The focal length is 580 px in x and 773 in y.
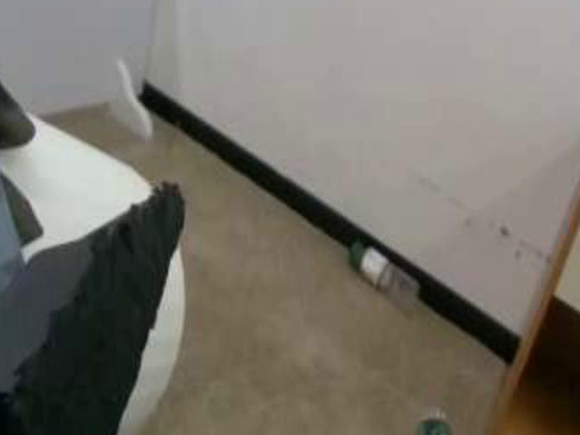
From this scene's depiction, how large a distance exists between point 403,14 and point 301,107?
303mm

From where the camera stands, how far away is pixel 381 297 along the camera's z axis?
1.241 meters

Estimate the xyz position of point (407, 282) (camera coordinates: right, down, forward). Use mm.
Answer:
(260, 106, 1237)

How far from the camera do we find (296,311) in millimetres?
1131

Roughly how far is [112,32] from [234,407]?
0.836m

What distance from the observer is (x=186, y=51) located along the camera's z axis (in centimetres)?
150.9

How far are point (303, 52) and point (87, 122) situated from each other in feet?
1.759

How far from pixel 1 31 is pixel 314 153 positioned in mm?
655

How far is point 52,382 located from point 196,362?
902mm

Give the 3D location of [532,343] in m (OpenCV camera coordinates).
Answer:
(0.379, 0.148, 0.856)

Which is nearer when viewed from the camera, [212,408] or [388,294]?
[212,408]

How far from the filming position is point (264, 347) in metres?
1.029

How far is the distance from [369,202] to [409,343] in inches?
10.92

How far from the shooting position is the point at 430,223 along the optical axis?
4.057 ft

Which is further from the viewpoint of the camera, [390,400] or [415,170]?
[415,170]

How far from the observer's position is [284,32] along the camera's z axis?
4.408ft

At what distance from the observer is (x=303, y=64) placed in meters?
1.332

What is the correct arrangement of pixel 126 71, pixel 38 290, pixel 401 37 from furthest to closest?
1. pixel 126 71
2. pixel 401 37
3. pixel 38 290

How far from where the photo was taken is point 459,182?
1.184 meters

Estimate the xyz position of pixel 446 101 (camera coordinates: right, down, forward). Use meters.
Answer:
(0.328, -0.181, 1.165)

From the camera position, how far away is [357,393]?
100.2 centimetres

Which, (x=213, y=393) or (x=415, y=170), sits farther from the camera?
(x=415, y=170)

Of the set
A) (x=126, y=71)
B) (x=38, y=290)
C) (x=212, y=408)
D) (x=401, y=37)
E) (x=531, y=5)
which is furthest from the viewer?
(x=126, y=71)
